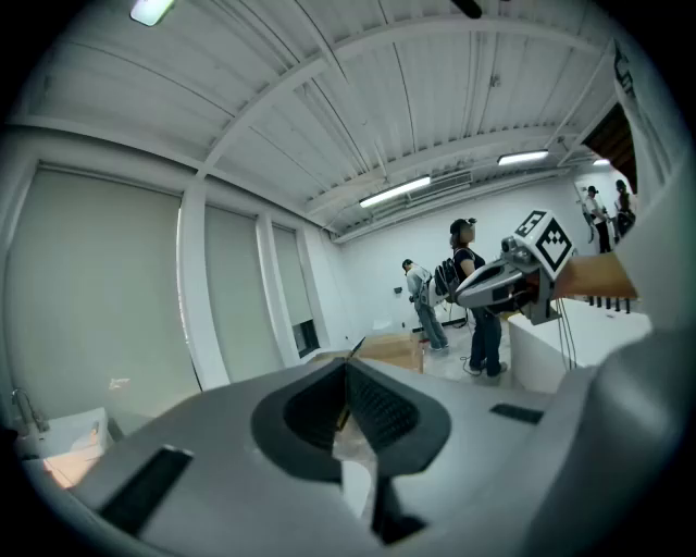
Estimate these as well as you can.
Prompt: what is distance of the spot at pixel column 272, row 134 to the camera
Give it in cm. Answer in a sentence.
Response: The spot at pixel column 272, row 134 appears at a camera distance of 120.0 cm.

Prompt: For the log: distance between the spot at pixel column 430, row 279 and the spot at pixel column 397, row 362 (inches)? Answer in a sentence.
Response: The 3D distance between the spot at pixel column 430, row 279 and the spot at pixel column 397, row 362 comes to 51.8 in.

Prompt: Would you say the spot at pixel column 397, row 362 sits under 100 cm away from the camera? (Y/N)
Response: N

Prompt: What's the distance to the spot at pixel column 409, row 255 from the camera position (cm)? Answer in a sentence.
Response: From the viewpoint of this photo, the spot at pixel column 409, row 255 is 344.2 cm away.

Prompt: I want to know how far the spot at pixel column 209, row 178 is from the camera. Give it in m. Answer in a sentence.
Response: From the lens, the spot at pixel column 209, row 178 is about 1.208 m away.

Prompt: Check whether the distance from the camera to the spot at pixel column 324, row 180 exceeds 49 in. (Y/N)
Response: Y

